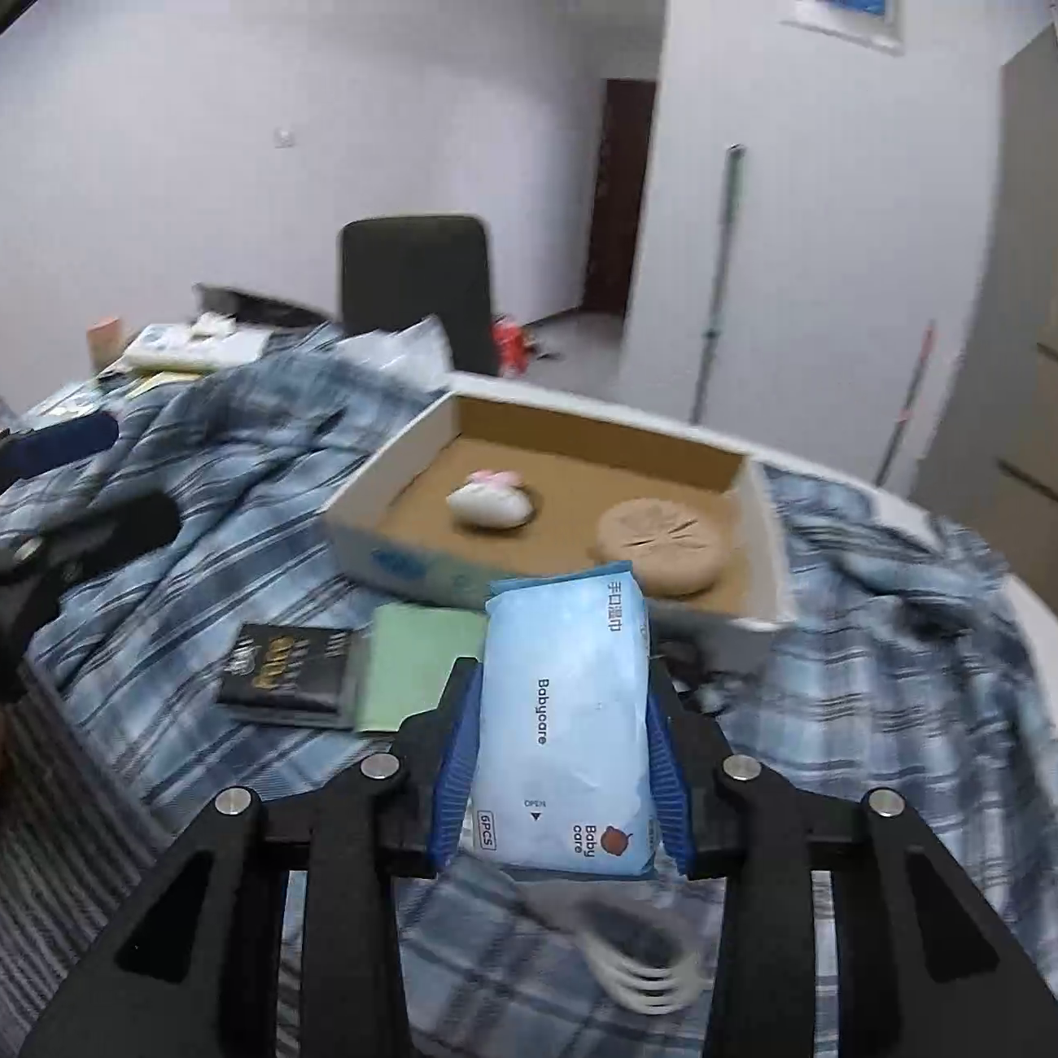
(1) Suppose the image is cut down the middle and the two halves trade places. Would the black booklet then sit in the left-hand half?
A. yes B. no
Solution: B. no
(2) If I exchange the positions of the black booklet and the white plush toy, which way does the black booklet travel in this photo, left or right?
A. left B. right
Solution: B. right
